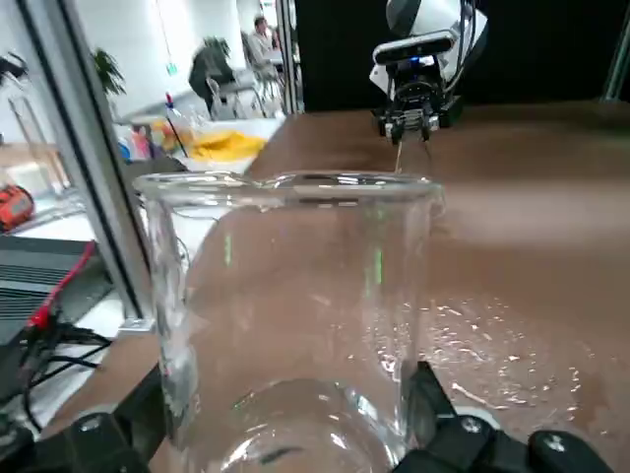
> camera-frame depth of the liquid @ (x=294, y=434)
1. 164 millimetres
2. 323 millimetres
1
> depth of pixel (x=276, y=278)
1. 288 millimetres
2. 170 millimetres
2
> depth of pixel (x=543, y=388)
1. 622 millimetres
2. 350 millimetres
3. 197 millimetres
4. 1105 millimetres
2
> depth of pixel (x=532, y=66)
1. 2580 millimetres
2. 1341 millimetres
2
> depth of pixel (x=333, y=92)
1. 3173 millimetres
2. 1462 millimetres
2
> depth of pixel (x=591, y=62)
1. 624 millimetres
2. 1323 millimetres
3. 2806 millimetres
2
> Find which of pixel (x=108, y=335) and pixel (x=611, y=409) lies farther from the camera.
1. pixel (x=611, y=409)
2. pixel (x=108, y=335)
2
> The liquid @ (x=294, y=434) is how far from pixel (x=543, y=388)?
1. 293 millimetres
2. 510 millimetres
1
